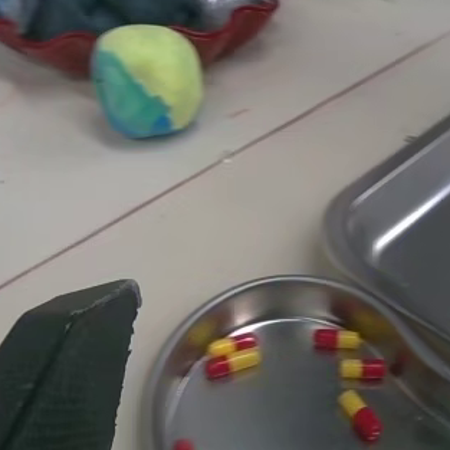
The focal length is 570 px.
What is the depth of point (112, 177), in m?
0.33
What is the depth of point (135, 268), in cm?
27.2
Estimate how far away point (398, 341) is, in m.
0.22
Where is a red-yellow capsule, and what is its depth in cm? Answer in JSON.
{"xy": [364, 421], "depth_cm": 20.9}
